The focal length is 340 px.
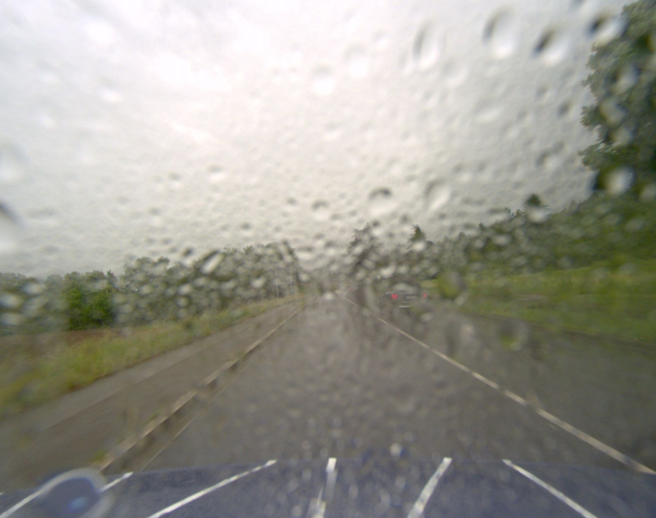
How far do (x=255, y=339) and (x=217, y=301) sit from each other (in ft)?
161

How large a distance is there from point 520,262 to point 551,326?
247 ft

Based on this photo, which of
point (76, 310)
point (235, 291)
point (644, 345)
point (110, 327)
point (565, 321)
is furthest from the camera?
point (76, 310)

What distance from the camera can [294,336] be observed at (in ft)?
37.3

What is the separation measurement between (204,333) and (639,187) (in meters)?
16.1

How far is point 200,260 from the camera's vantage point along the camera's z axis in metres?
59.0

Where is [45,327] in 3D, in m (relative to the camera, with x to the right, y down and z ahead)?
(-55.11, 13.52, 66.18)

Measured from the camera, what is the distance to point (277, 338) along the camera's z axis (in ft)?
36.8

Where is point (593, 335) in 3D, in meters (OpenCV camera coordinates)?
(6.52, 1.90, 8.16)

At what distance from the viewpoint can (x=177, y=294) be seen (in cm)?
5459

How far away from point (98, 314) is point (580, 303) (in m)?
75.3

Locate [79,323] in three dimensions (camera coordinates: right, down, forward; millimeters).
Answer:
(-48373, 12809, 66028)

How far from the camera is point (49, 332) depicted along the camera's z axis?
6366 centimetres

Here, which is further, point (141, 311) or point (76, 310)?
point (76, 310)

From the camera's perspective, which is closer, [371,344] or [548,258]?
[371,344]

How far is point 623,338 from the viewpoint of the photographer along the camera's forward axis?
736 centimetres

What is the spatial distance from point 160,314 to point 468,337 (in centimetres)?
6631

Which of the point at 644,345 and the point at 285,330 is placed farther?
the point at 285,330

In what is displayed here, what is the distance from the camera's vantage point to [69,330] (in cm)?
6341

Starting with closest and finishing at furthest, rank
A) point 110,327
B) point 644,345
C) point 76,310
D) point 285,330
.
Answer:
point 644,345 → point 285,330 → point 110,327 → point 76,310

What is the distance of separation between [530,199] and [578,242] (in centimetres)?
1312

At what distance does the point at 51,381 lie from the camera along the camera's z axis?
5.79 metres

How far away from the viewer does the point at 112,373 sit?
6019 millimetres
